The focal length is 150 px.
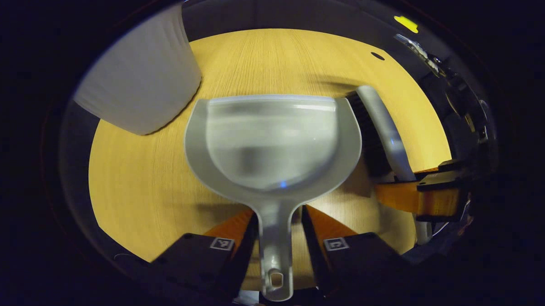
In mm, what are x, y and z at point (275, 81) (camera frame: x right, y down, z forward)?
(3, -115, 183)

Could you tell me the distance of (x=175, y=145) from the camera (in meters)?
0.160

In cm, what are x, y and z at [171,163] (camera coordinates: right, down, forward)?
(-12.9, 1.4, 15.3)

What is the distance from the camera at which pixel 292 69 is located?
0.190 meters

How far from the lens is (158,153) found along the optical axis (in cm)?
15.6

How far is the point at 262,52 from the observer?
20.4 centimetres

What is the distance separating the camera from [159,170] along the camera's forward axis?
0.492ft

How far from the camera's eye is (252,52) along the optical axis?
204 millimetres

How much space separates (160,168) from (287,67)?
0.249 metres

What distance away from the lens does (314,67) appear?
0.631 feet

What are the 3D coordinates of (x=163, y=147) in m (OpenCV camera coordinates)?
(-0.148, -0.009, 0.158)

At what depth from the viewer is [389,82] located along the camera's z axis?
19.3cm

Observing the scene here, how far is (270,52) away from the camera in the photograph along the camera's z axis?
203 millimetres

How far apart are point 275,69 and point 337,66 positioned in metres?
0.113
